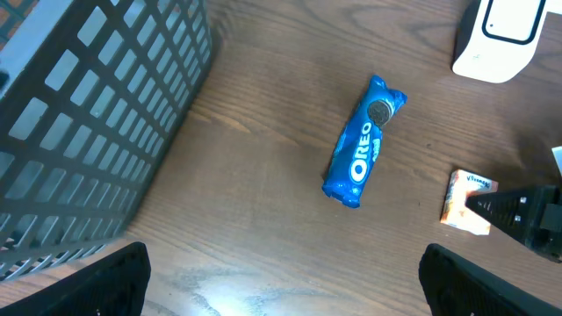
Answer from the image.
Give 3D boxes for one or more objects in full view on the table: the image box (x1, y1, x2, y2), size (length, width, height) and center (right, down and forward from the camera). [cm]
1. blue Oreo cookie package: [322, 75, 407, 208], [18.9, 5.8, 3.6], [11.5, -2.5, 40.1] cm

